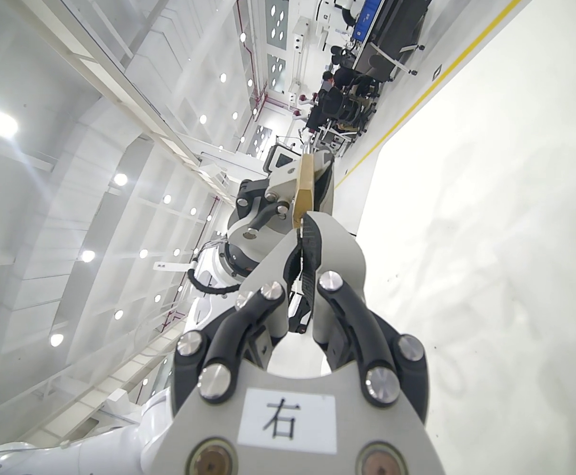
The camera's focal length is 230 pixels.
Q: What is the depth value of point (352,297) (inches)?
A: About 3.0 inches.
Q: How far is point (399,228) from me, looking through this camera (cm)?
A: Estimated at 38.1 centimeters.
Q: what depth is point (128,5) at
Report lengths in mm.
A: Maybe 2546 millimeters.
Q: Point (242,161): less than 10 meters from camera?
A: Yes
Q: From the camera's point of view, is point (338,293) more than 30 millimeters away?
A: Yes
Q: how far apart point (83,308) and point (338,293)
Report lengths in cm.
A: approx 507.0 centimeters
